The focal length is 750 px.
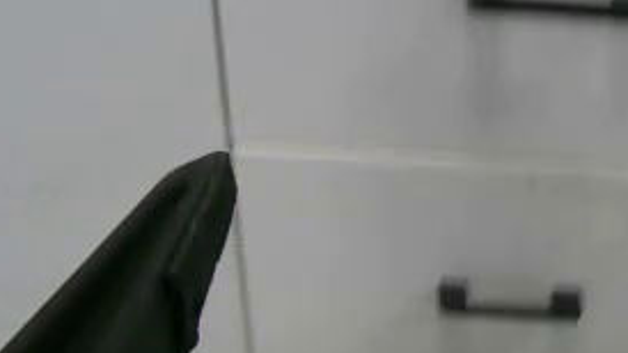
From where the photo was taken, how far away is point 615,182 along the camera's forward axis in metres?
0.457

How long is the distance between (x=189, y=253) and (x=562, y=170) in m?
0.385

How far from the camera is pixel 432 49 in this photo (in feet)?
1.384

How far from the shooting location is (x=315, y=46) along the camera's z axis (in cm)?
42.8

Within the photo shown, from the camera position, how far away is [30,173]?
19.37 inches

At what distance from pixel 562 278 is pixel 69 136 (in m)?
0.328

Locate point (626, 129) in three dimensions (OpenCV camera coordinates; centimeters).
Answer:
(19.2, -3.0, 43.8)

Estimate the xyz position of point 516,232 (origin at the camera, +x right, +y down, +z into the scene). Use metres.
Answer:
(0.135, 0.037, 0.486)

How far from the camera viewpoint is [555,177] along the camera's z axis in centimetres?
46.0

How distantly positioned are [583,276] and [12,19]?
1.250 feet

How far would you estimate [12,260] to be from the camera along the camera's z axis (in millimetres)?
531

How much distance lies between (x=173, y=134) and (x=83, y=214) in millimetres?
87

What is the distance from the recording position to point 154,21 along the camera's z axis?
1.413 feet

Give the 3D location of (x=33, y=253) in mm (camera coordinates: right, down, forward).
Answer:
(-177, 51, 526)

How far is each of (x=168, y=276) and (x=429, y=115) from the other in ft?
1.152

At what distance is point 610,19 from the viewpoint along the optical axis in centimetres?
38.7

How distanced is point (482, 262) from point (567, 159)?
0.096 meters

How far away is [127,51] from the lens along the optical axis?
1.449ft
